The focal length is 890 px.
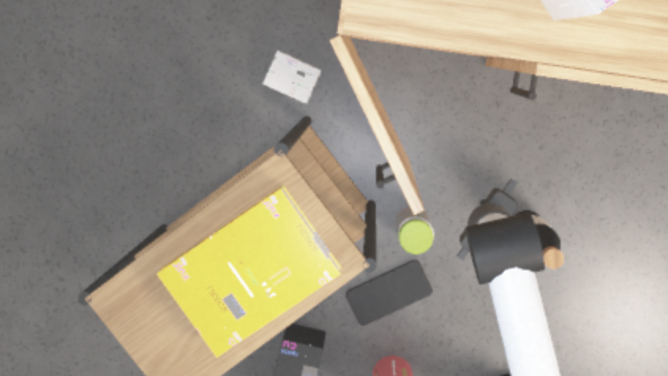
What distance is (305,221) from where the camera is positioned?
3.637 feet

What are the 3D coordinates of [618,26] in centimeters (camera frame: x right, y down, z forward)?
(33.2, -18.9, 102.1)

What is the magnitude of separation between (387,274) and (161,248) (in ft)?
1.738

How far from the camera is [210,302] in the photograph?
110.7 centimetres

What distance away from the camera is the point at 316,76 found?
1.478 meters

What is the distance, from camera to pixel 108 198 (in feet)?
5.133

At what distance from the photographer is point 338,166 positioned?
5.003ft

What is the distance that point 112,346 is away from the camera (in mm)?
1607

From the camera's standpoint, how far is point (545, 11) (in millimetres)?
1022

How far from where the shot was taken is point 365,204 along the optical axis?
153.3 cm

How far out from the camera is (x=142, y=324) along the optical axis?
1.149 m

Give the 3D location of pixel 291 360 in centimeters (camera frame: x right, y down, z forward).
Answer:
(-7.1, 28.5, 150.0)

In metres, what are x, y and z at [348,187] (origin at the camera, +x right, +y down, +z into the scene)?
(0.024, -0.002, 1.530)
